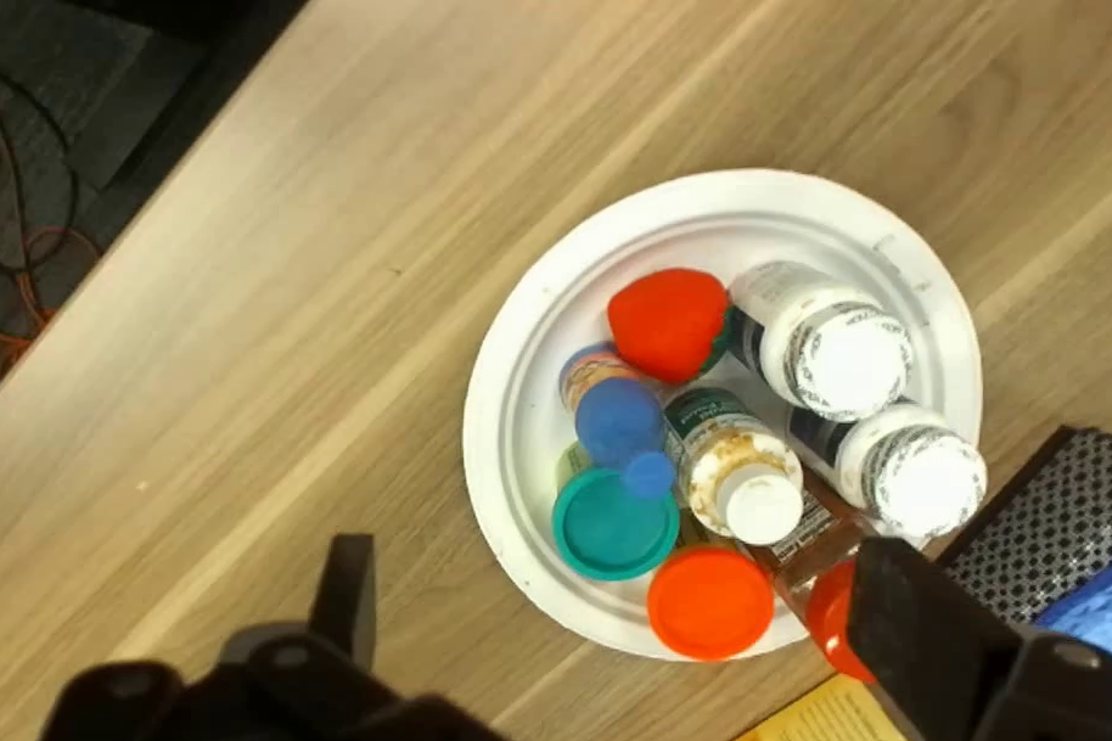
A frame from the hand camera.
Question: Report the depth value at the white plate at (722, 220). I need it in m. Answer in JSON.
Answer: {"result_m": 0.354}

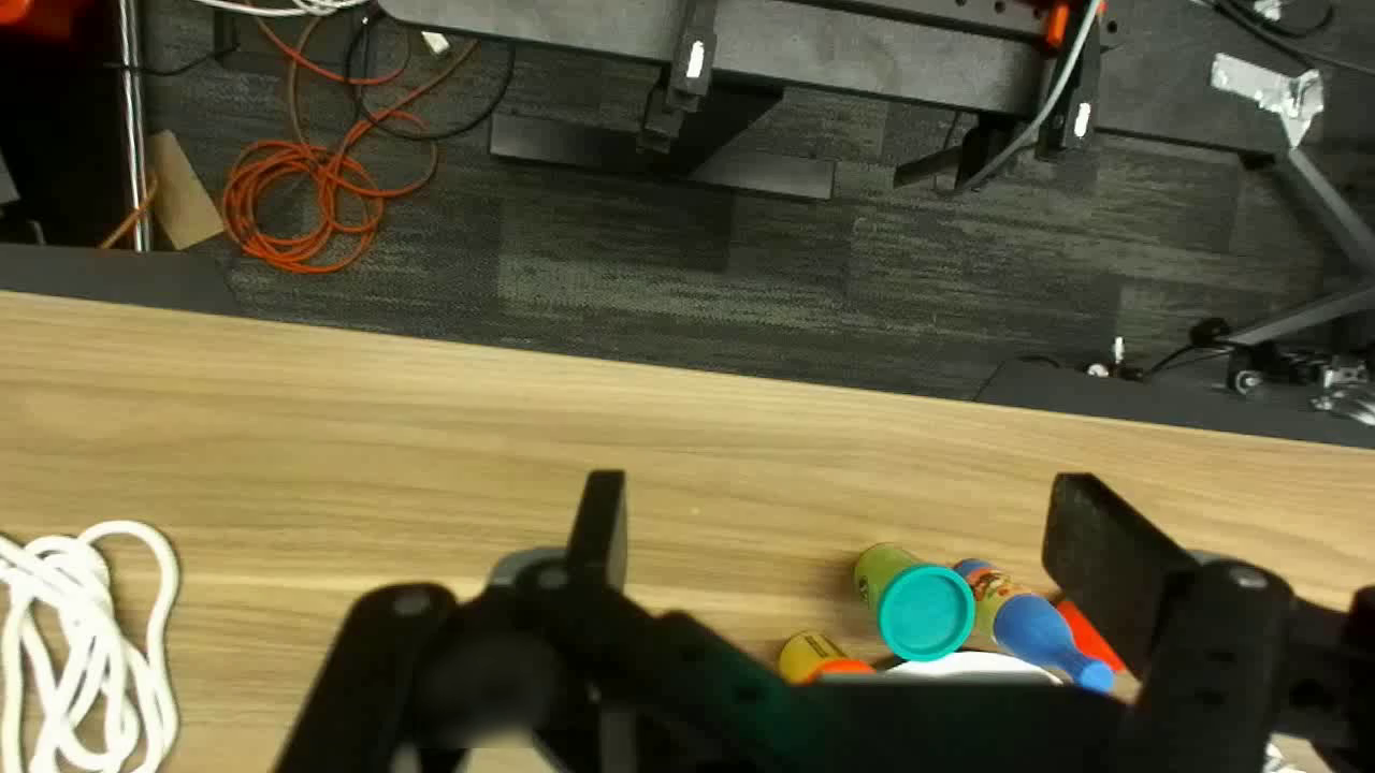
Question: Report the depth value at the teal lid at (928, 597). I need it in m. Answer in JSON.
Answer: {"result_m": 0.397}

